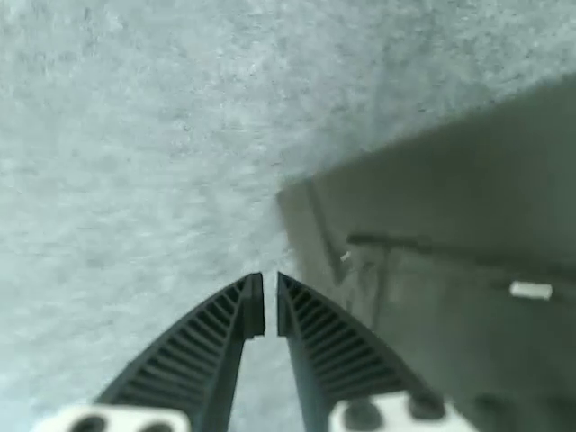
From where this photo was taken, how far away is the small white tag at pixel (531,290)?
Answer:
about 7.4 in
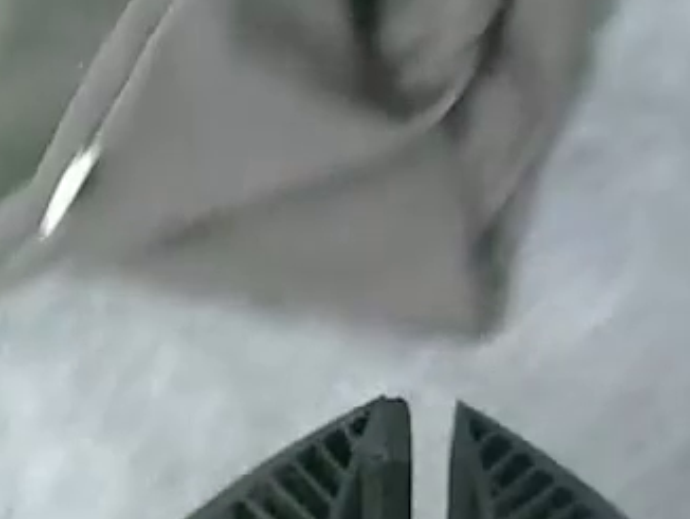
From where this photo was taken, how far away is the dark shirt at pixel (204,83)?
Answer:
about 10.1 in
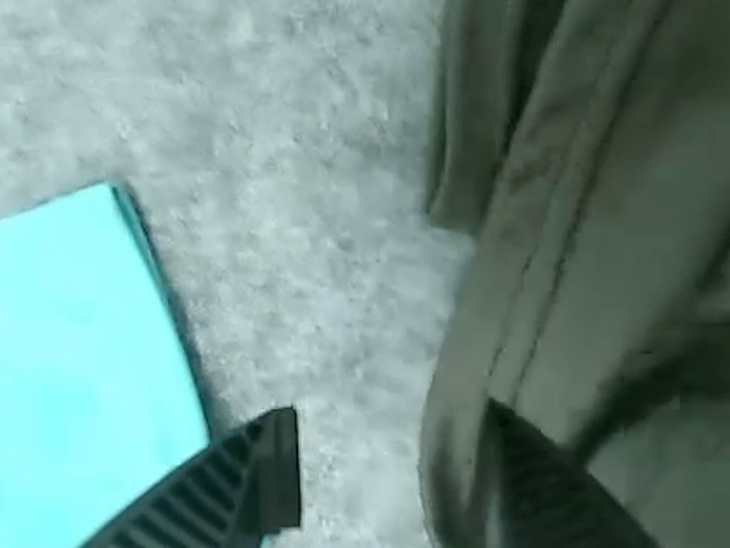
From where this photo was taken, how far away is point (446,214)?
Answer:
about 7.2 in
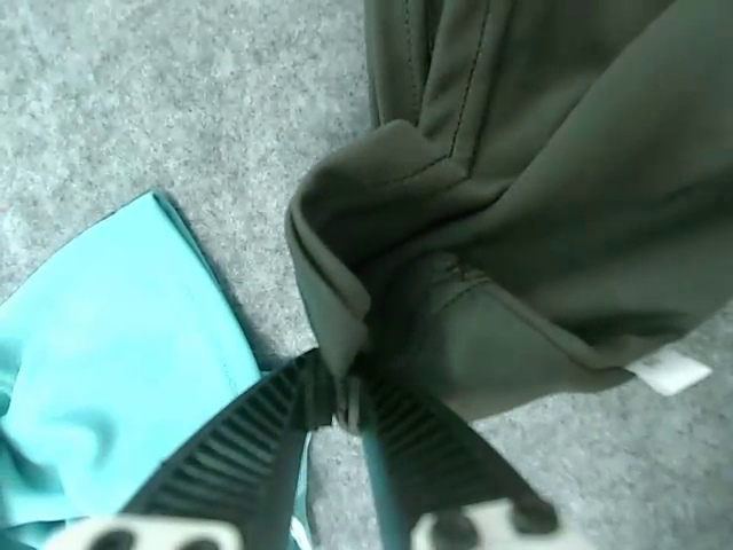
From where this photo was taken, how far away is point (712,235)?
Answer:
about 5.8 in
